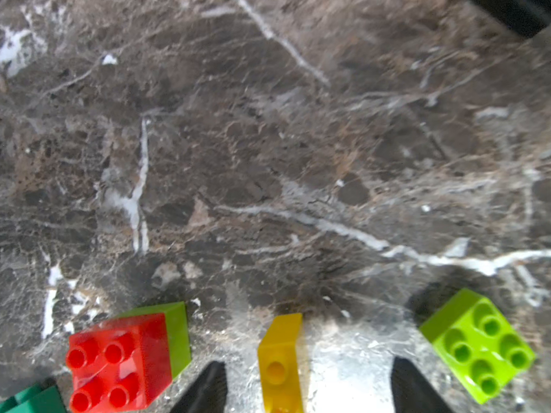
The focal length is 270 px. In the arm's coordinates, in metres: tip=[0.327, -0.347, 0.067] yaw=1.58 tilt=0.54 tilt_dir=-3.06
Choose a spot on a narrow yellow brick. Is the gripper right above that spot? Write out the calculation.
Narrow yellow brick: pixel (282, 375)
Where the gripper would land: (308, 332)
Gap right in the picture ~ -0.009 m
Gap up in the picture ~ -0.006 m
Picture right, in the arm's axes = (cos(yaw), sin(yaw)) = (cos(1.58), sin(1.58)) = (-0.009, 1.000)
Picture up, in the arm's axes = (-sin(yaw), cos(yaw)) = (-1.000, -0.009)
Move = gap right * picture right + gap up * picture up = -0.009 * (-0.009, 1.000) + (-0.006) * (-1.000, -0.009) = (0.006, -0.009) m
New position = tip + move = (0.327, -0.347) + (0.006, -0.009) = (0.333, -0.356) m
Length of the move = sqrt(0.006**2 + (-0.009)**2) = 0.011 m
Lined up (within 0.02 m)? 0.011 < 0.02, so yes
